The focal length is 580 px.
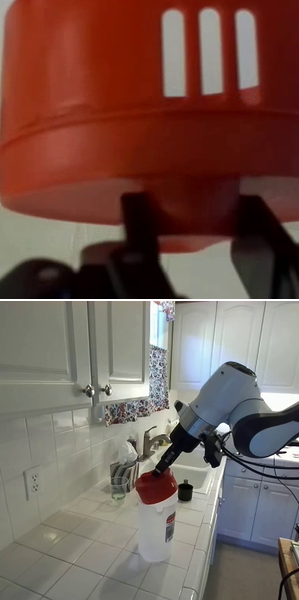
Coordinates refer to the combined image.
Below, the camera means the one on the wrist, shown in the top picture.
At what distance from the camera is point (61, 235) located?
691 millimetres

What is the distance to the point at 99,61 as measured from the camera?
144 millimetres

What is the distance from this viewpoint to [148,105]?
141mm

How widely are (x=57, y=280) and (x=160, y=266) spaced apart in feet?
0.075

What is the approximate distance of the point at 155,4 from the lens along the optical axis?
0.471 feet

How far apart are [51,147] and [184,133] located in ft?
0.112

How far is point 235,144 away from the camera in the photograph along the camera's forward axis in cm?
14.1

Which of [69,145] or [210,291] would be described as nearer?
[69,145]

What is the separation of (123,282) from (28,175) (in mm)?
48

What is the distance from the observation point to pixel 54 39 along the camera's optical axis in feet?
0.493

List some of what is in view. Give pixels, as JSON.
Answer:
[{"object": "red lid", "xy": [183, 39]}]

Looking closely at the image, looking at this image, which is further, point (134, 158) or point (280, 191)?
point (280, 191)

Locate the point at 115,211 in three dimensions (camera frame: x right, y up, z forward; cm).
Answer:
(-1.2, -2.1, 19.1)

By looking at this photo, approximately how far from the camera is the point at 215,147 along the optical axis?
0.460 ft

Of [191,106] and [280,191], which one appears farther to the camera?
[280,191]

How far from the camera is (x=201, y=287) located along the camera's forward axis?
67.0 cm

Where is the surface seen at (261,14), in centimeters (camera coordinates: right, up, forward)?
(2.7, 3.3, 14.7)
